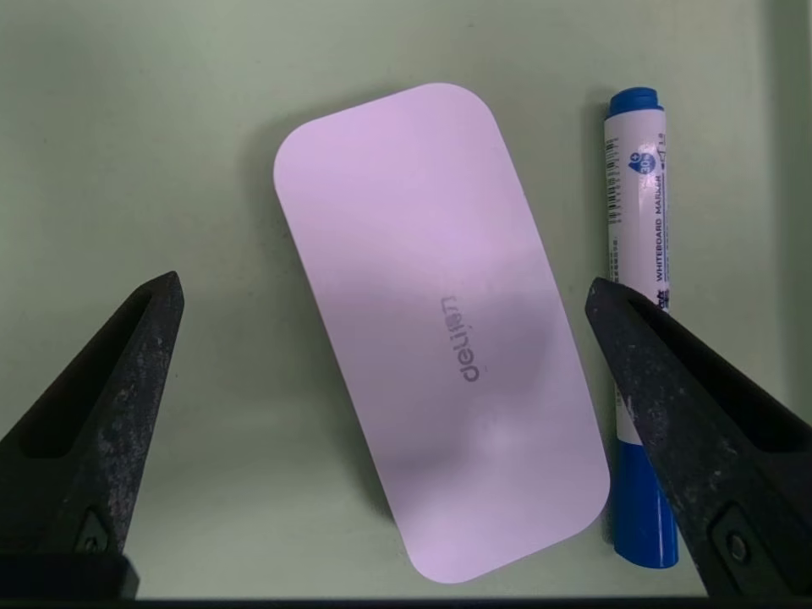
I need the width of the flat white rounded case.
0.060 metres.
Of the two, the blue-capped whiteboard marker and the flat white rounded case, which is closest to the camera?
The flat white rounded case.
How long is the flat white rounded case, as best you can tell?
0.130 metres.
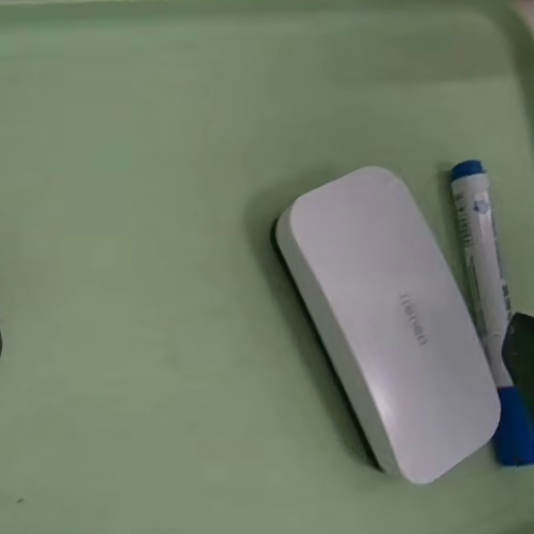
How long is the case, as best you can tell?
0.129 metres.
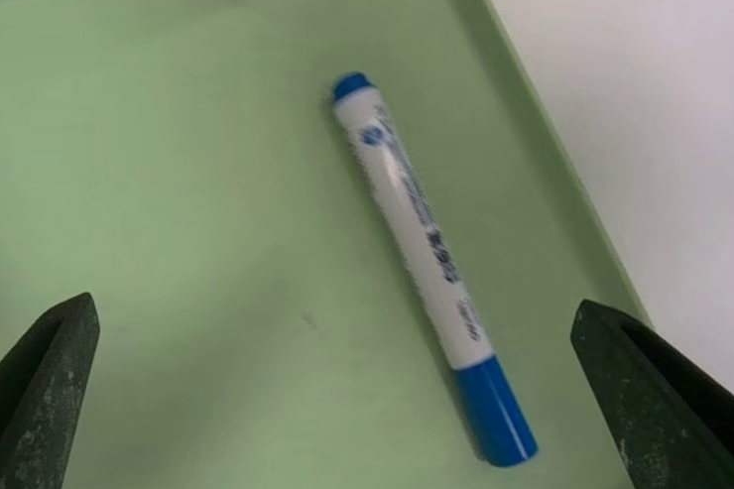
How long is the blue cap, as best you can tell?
0.038 metres.
